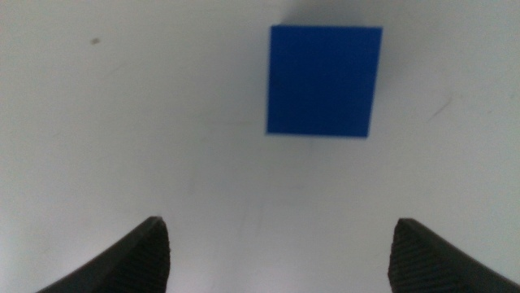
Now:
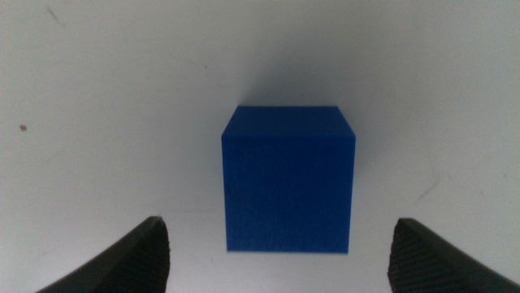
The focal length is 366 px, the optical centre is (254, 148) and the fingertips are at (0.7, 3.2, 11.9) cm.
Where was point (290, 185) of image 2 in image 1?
[324, 71]
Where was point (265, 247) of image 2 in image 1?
[298, 128]
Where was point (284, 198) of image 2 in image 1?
[318, 84]
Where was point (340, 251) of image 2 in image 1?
[361, 133]
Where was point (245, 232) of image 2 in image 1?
[283, 113]
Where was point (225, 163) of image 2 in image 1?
[270, 53]
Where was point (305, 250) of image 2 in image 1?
[332, 132]
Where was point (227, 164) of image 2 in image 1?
[272, 53]
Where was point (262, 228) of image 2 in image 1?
[298, 109]
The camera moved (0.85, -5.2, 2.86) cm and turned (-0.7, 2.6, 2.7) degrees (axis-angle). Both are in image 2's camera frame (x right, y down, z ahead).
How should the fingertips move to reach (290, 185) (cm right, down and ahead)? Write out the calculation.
In image 1: (324, 71)
Lens distortion: small
With the camera's turn undone = (324, 71) rotated by (0.7, -2.6, -2.7) degrees = (303, 64)
Shift in y = 64 - 185 = -121 px
Pixels from centre = 64 - 148 = -84 px
Depth = (focal length × move down - pixels from centre × move ahead) / shift = (366 × (-5.2) - (-84) × 2.86) / (-121) = (-1903.2 - (-240.24)) / (-121) = -1662.96 / (-121) = 13.7 cm
Right of the camera = (x - centre x) × depth / focal length = (290 - 254) × 13.7 / 366 = 1.3 cm
Down from the camera = (y - centre y) × depth / focal length = (185 - 148) × 13.7 / 366 = 1.4 cm
Offset = (right, down, depth) - fingertips = (1.3, 1.4, 13.7) - (0.7, 3.2, 11.9) = (0.6, -1.8, 1.8) cm
If I closed now, would that point be between the fingertips? no
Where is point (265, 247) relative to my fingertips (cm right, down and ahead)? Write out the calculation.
In image 1: (298, 128)
Lens distortion: small
With the camera's turn undone = (298, 128) rotated by (0.7, -2.6, -2.7) degrees = (280, 122)
Shift in y = 122 - 247 = -125 px
Pixels from centre = 122 - 148 = -26 px
Depth = (focal length × move down - pixels from centre × move ahead) / shift = (366 × (-5.2) - (-26) × 2.86) / (-125) = (-1903.2 - (-74.36)) / (-125) = -1828.84 / (-125) = 14.6 cm
Right of the camera = (x - centre x) × depth / focal length = (265 - 254) × 14.6 / 366 = 0.4 cm
Down from the camera = (y - centre y) × depth / focal length = (247 - 148) × 14.6 / 366 = 3.9 cm
Offset = (right, down, depth) - fingertips = (0.4, 3.9, 14.6) - (0.7, 3.2, 11.9) = (-0.3, 0.7, 2.7) cm
If I closed now, would that point be between the fingertips? no
